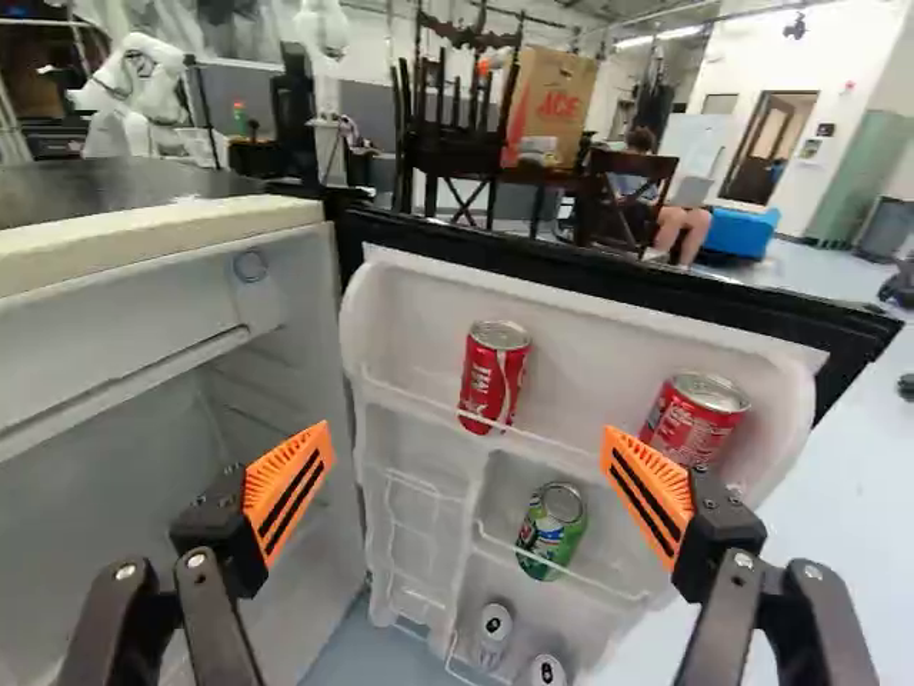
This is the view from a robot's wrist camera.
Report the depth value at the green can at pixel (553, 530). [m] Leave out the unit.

0.364

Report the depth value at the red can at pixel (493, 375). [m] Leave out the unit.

0.295

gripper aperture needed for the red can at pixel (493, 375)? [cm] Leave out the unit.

5.1

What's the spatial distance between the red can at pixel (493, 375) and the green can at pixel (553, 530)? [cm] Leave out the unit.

19.6

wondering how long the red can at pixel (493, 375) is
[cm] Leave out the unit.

10.7

